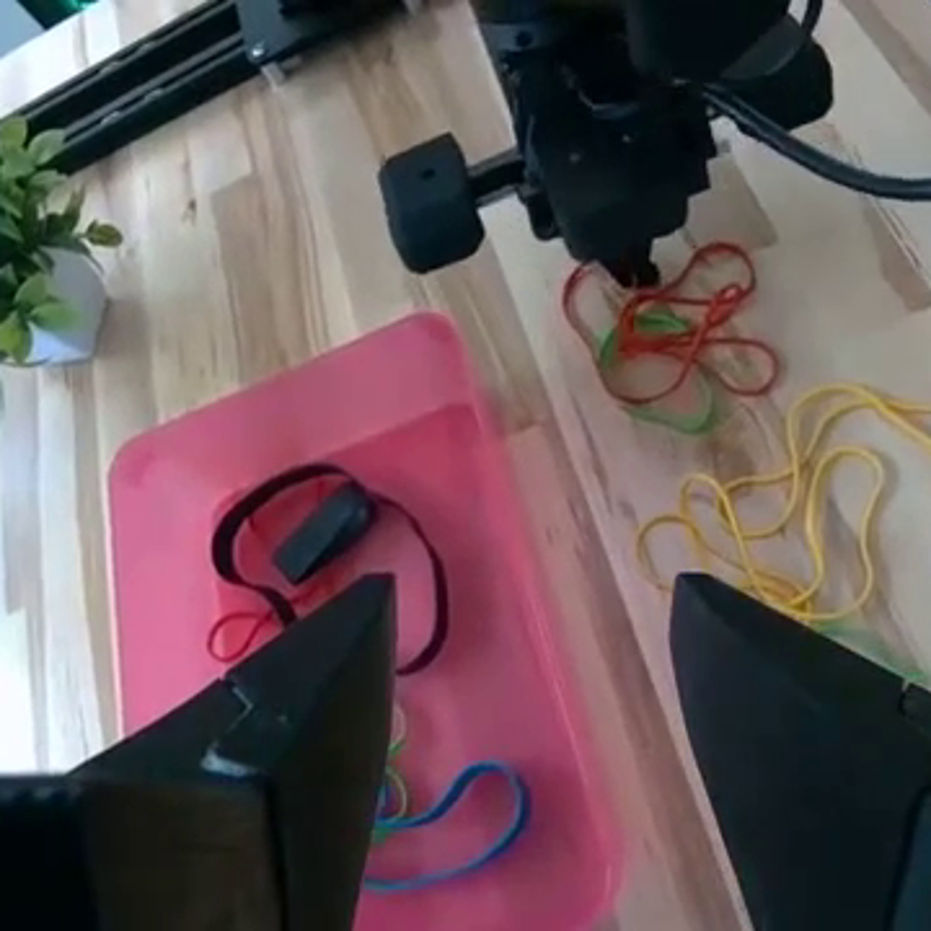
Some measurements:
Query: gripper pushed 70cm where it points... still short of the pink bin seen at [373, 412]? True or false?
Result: false
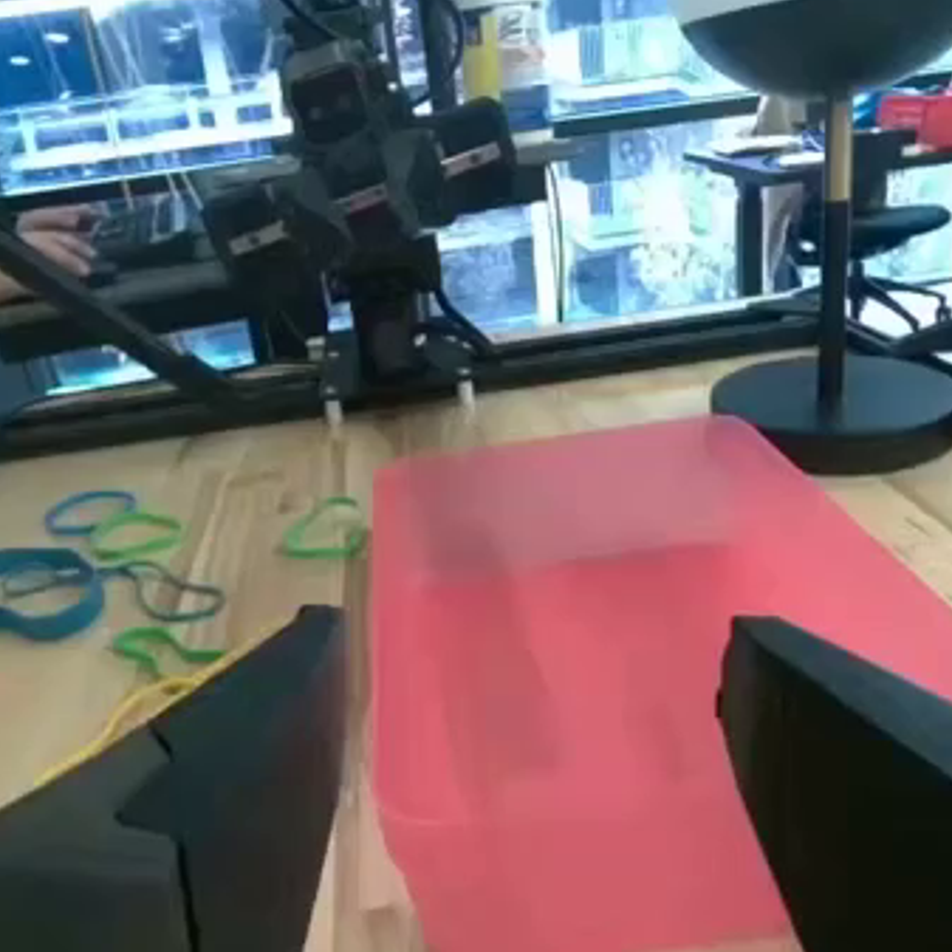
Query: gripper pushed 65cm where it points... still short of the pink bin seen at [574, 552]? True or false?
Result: false
